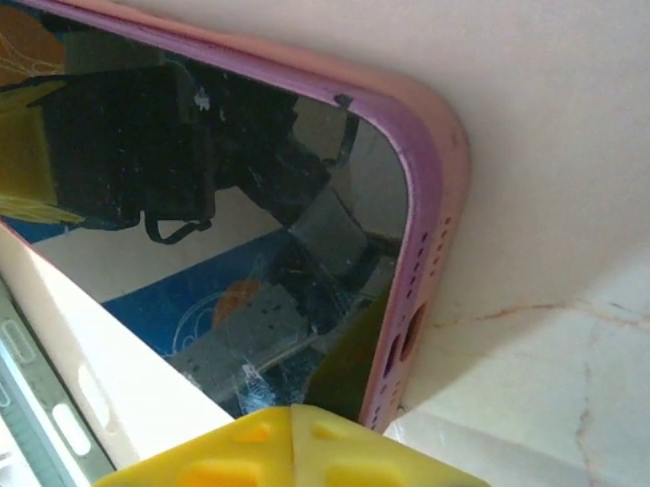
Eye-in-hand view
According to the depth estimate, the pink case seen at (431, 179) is 68 mm from the camera.
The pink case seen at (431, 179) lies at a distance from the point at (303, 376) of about 44 mm.
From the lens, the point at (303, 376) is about 93 mm away.
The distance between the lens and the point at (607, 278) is 72 mm.
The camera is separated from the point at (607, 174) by 68 mm.
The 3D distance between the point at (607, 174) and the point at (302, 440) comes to 55 mm.
